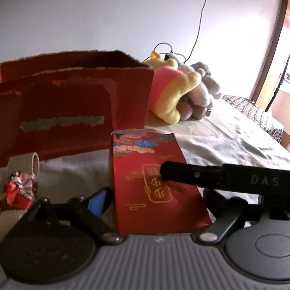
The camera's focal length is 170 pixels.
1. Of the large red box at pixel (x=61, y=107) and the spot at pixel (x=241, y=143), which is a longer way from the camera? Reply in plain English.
When the large red box at pixel (x=61, y=107) and the spot at pixel (x=241, y=143) are compared by camera distance, the farther is the spot at pixel (x=241, y=143).
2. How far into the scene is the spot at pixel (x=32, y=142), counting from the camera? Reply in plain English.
The depth of the spot at pixel (x=32, y=142) is 19.4 cm.
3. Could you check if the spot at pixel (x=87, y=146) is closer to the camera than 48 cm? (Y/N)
Y
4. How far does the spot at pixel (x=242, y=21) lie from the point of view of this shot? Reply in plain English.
In this image, the depth of the spot at pixel (x=242, y=21) is roughly 70.6 cm.
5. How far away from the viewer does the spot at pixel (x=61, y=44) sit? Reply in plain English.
The z-distance from the camera to the spot at pixel (x=61, y=44) is 54.7 cm.
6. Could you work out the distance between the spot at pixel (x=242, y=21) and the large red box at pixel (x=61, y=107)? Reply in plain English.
The estimated distance from the large red box at pixel (x=61, y=107) to the spot at pixel (x=242, y=21) is 116.3 cm.
